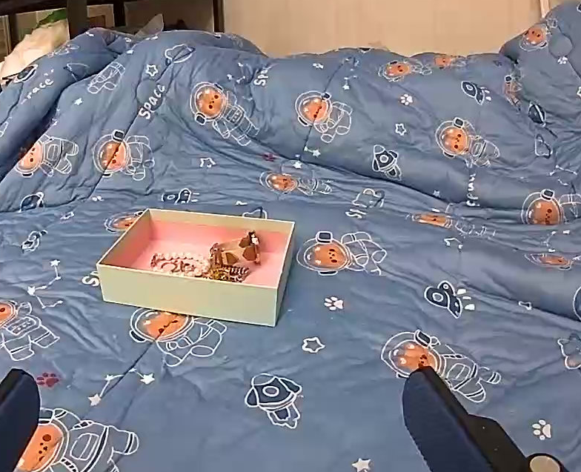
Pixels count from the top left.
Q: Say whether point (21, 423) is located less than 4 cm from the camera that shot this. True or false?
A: False.
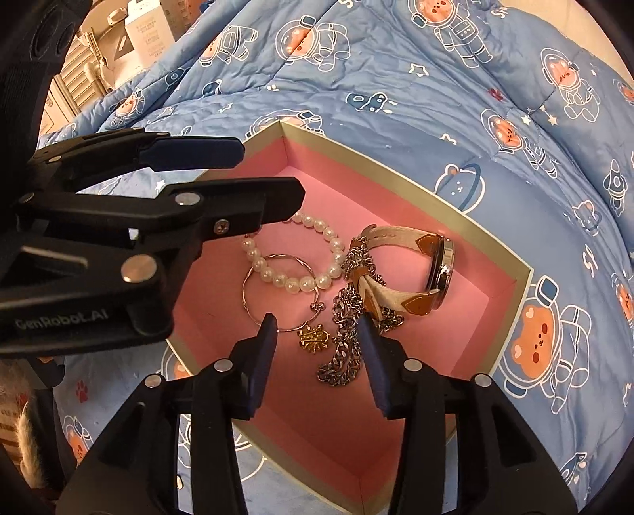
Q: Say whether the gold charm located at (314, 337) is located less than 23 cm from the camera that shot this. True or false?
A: True.
